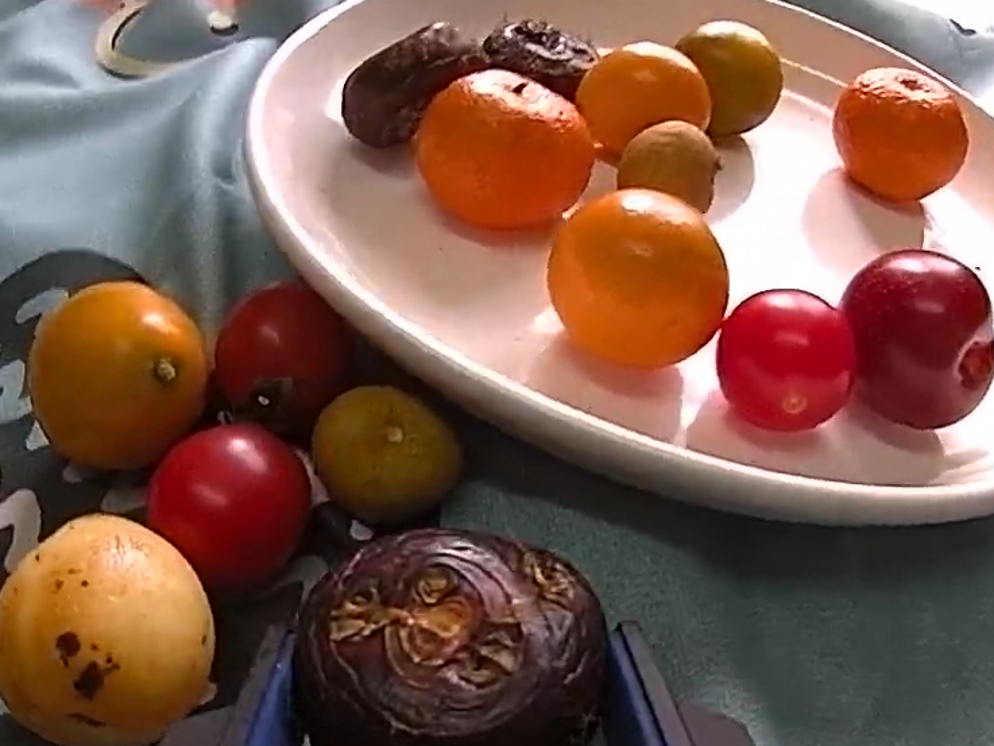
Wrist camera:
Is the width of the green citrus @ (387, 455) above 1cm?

Yes.

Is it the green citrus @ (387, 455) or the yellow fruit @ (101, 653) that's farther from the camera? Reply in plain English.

The green citrus lies farther out.

